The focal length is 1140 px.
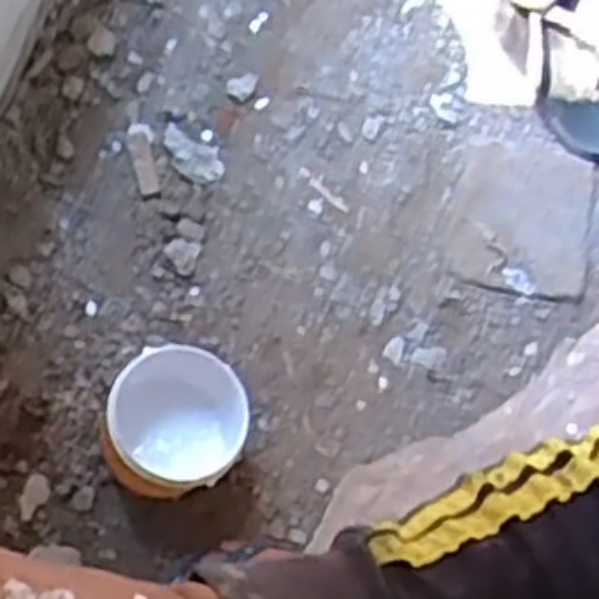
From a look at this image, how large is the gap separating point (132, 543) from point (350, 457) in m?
0.292

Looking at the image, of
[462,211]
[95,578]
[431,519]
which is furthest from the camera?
[462,211]

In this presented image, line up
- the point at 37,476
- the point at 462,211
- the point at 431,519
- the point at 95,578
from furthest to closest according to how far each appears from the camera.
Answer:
the point at 462,211
the point at 37,476
the point at 431,519
the point at 95,578

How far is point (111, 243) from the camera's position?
4.642 ft

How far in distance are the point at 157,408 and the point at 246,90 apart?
43.9 centimetres

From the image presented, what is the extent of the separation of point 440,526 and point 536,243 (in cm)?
113.5

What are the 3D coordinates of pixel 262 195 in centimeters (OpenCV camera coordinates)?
(-4.8, -12.8, 145.5)

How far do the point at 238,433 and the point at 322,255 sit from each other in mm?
271

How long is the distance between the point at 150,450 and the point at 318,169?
0.422 metres

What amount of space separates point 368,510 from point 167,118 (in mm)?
550

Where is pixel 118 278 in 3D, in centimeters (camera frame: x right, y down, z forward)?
(-22.3, -2.6, 140.6)

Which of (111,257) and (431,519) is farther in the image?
(111,257)

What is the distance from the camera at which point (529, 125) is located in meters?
1.526

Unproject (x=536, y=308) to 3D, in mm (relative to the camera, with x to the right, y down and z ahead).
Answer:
(295, 14, 1480)

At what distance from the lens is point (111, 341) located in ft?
4.536

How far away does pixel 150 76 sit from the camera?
1474 mm

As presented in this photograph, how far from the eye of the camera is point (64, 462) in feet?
4.340

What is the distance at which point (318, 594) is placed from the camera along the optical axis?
0.362 meters

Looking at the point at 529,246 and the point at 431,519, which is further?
the point at 529,246

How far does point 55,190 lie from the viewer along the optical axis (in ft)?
4.642

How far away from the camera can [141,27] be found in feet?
4.904

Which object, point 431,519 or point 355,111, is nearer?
point 431,519

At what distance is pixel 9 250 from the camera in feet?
4.540
